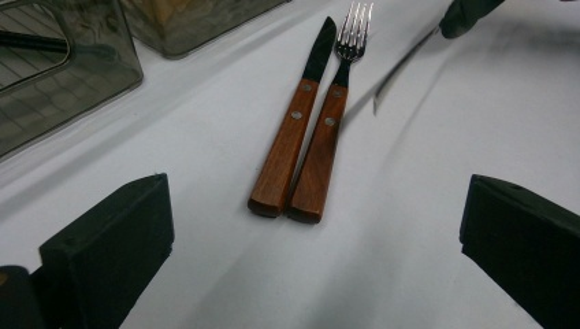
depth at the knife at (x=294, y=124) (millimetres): 163
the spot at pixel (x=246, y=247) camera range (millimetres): 127
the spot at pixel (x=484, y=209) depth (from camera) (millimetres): 76
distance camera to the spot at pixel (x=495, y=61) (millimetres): 249
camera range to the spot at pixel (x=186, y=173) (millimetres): 147
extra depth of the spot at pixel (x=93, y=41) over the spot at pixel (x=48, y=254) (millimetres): 97
